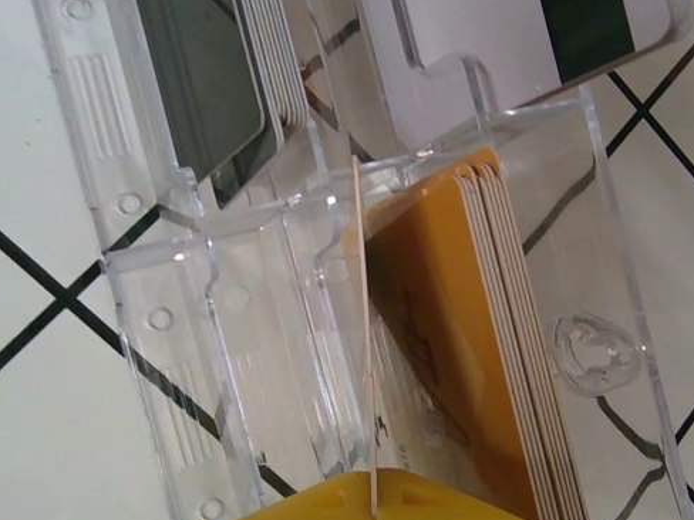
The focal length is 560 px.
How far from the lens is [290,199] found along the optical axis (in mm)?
184

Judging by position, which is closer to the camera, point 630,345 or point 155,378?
point 155,378

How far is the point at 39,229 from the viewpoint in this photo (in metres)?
0.169

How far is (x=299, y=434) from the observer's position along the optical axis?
18.0 cm

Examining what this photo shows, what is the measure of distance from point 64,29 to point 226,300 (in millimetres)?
95

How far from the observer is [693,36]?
237mm

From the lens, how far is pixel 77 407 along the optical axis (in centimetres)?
16.6

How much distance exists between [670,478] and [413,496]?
0.188 m

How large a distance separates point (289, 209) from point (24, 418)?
10.0cm

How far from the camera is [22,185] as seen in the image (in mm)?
170

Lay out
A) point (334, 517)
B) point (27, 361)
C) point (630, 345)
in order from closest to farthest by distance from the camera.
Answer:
point (334, 517)
point (27, 361)
point (630, 345)

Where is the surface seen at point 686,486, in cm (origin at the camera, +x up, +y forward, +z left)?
(-9.1, 21.5, -13.6)

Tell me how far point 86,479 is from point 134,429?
0.064ft

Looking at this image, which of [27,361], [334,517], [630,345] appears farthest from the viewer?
[630,345]

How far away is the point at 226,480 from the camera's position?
173mm

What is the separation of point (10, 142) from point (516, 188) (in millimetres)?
167

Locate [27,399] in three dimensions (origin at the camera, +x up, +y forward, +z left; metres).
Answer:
(-0.041, 0.163, 0.093)

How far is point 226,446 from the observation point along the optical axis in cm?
17.4

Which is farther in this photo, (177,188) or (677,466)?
(677,466)

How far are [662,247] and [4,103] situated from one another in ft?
0.780

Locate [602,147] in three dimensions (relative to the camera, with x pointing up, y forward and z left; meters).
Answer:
(0.044, 0.220, -0.100)

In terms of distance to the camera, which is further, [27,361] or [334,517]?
[27,361]

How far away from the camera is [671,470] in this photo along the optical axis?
21.4 cm
